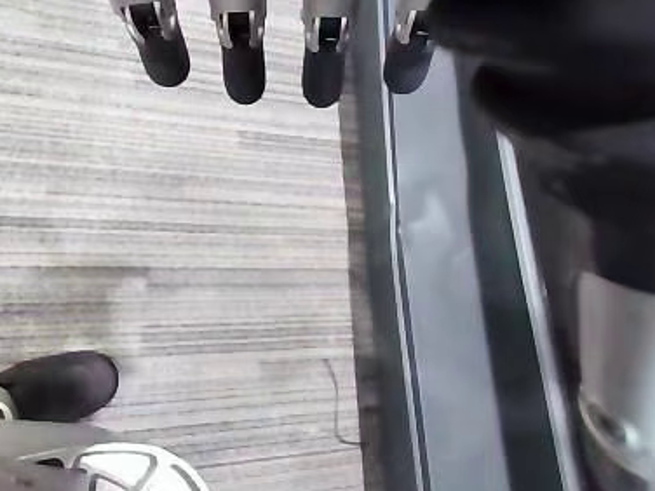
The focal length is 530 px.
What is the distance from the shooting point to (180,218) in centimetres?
60.7

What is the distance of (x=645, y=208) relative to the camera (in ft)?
0.230

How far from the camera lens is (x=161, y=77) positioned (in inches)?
6.20

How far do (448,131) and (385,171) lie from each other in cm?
9.6

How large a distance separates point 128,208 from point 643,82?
1.928ft

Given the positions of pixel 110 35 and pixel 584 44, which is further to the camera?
pixel 110 35

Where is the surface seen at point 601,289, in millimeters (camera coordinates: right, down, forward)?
(41, 7, 82)

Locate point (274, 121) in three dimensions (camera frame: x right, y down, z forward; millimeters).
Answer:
(-70, -164, 683)

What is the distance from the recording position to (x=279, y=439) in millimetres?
603

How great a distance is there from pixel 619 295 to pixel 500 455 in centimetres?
53.4

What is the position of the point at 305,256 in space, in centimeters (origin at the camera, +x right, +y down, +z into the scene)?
(-2.8, 1.4, 66.0)

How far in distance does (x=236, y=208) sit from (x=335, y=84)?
477 millimetres

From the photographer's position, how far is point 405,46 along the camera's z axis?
14.0 cm

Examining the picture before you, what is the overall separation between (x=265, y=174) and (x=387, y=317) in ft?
0.764

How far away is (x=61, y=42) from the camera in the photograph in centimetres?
59.3

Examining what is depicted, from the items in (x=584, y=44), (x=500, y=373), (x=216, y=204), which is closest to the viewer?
(x=584, y=44)

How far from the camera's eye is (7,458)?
0.191 metres

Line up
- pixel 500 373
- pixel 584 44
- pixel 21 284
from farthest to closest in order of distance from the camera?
1. pixel 500 373
2. pixel 21 284
3. pixel 584 44

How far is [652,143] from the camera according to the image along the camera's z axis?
63 millimetres

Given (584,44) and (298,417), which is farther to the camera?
(298,417)

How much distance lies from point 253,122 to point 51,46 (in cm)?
24.9

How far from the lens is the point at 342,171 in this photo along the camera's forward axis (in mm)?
708

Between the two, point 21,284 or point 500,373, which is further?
point 500,373
